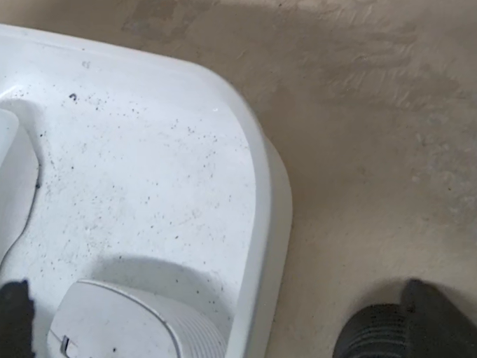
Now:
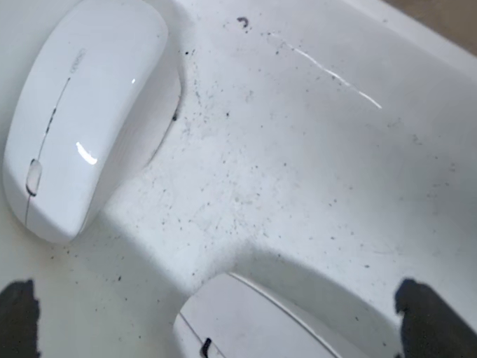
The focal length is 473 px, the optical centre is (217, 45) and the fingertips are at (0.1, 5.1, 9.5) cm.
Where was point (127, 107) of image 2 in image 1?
out of view
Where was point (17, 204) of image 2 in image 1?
out of view
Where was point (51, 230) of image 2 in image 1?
out of view
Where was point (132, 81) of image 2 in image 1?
out of view
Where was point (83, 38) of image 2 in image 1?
out of view
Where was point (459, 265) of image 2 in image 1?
[232, 206]
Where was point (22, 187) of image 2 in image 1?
out of view
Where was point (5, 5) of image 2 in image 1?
out of view
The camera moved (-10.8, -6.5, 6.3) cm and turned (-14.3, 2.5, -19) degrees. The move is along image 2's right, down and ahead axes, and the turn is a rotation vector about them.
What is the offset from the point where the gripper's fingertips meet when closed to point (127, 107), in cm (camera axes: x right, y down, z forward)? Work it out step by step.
Same point in image 1: out of view, so can't triangulate
Estimated depth: about 20.3 cm
Right of the camera: about -3.9 cm
Down from the camera: about 2.4 cm
Offset = (right, down, depth) - fingertips = (-3.9, 2.4, 20.3) - (0.1, 5.1, 9.5) = (-4.0, -2.7, 10.8) cm
Would the fingertips close on that exact spot? no
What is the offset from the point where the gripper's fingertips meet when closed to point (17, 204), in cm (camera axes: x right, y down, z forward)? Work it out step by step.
Same point in image 1: out of view, so can't triangulate
Estimated depth: about 22.0 cm
Right of the camera: about -9.3 cm
Down from the camera: about 6.9 cm
Offset = (right, down, depth) - fingertips = (-9.3, 6.9, 22.0) - (0.1, 5.1, 9.5) = (-9.4, 1.8, 12.5) cm
Would the fingertips close on that exact spot? no
